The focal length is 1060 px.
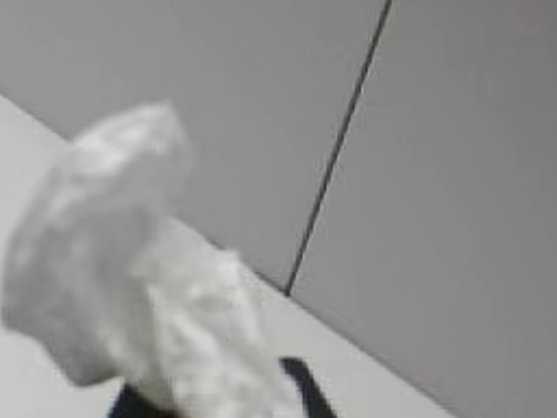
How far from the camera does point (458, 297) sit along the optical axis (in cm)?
45.9

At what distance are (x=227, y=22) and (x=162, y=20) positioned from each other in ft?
0.132

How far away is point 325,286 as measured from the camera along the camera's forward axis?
0.500 metres

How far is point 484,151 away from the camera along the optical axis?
0.436 m

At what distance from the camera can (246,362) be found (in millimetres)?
107

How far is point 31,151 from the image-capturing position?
1.797 feet

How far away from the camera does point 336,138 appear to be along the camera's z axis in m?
0.478

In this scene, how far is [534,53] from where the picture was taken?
0.412 meters

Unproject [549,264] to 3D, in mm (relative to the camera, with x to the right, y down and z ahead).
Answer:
(108, 22, 431)

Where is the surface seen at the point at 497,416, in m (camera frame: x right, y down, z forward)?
(0.093, 0.088, 0.458)

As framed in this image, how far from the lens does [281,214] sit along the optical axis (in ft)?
1.671

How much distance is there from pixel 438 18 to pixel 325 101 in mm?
68

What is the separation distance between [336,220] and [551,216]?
0.103 m

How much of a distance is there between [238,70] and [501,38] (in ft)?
0.438
